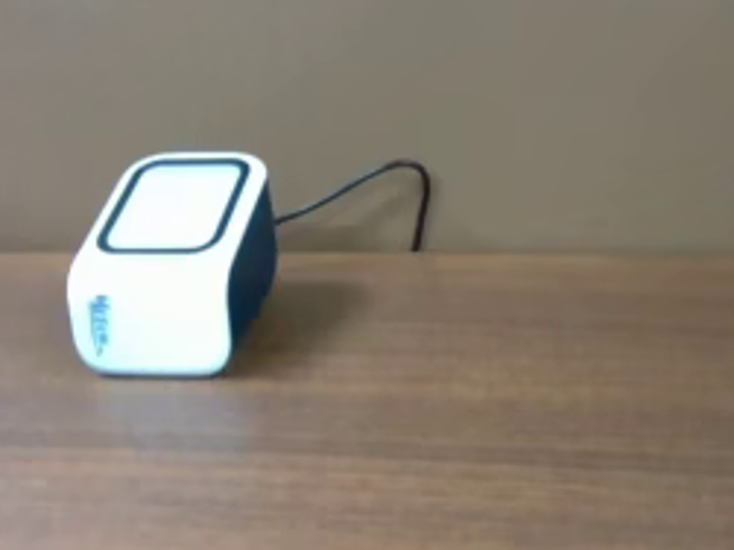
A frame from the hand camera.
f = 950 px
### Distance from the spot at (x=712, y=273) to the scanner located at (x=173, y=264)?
31.6 centimetres.

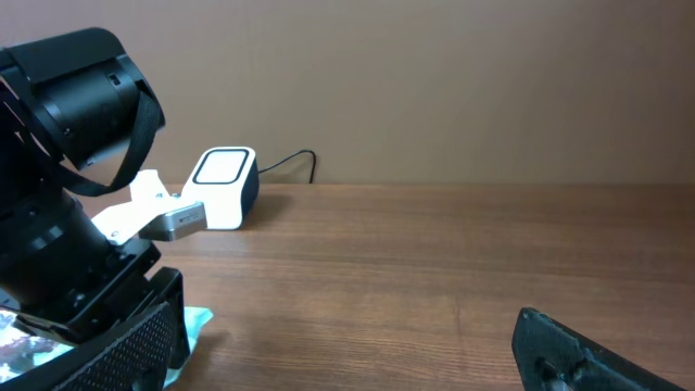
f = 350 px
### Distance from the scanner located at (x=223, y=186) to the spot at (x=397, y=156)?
29.1 centimetres.

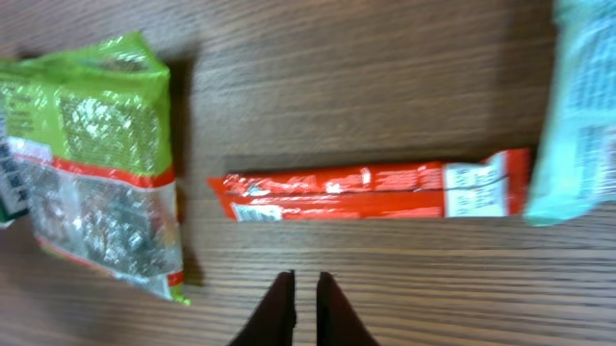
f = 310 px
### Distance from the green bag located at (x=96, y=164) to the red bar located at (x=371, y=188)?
16.0 centimetres.

